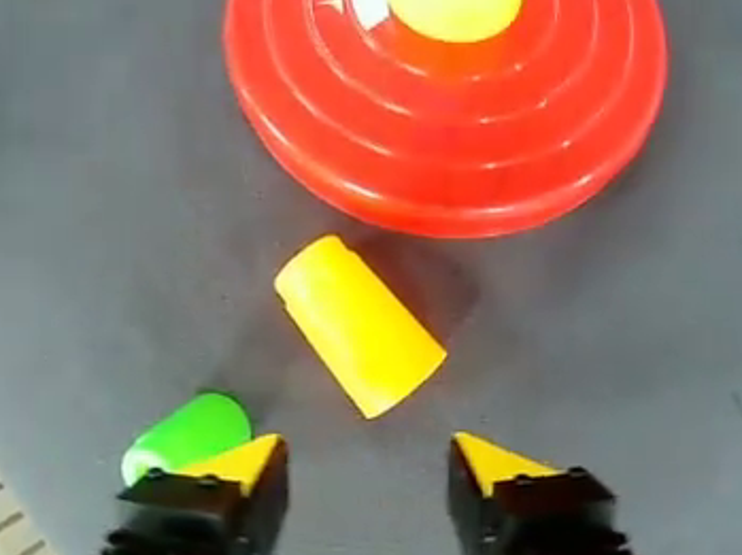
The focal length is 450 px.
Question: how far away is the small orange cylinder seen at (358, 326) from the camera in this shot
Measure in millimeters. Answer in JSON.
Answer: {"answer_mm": 131}

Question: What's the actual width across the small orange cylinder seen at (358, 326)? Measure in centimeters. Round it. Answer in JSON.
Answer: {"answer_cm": 3}

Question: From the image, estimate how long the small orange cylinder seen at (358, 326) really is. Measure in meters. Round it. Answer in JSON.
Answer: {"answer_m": 0.05}

